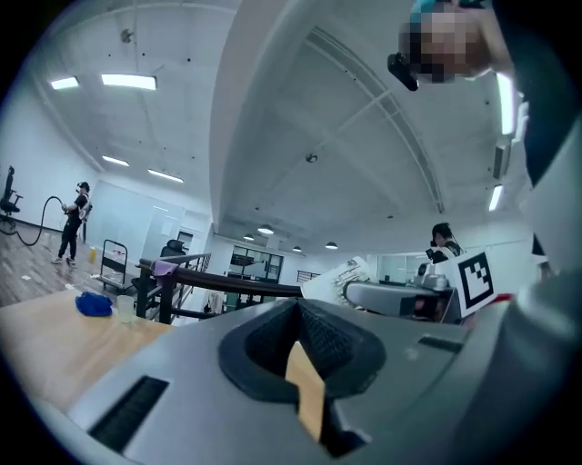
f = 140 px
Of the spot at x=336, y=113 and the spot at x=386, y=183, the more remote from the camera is the spot at x=386, y=183.
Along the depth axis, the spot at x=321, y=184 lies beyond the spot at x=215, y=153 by 7.5 feet.
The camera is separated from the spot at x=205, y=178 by 14.6 feet.
